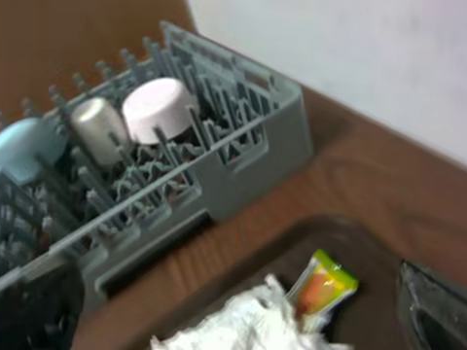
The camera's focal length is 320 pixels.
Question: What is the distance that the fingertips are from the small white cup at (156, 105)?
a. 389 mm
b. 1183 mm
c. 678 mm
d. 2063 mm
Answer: a

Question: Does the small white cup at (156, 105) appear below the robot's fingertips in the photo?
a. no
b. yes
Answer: a

